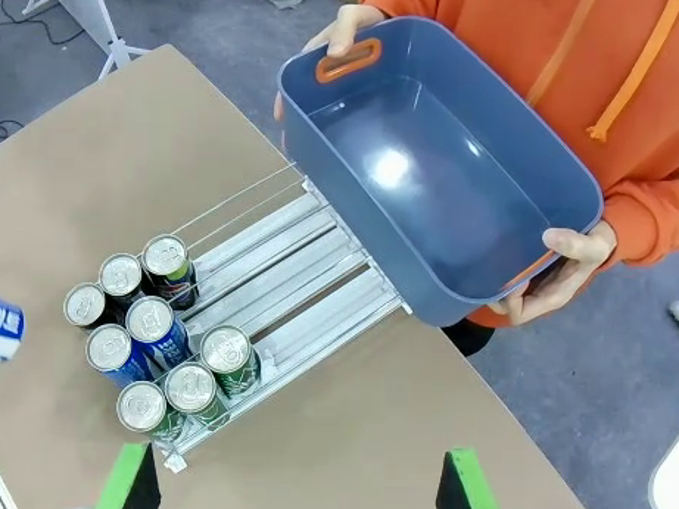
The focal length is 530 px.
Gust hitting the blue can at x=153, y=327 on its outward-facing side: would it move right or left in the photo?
right
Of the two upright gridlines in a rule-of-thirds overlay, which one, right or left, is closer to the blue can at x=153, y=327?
left
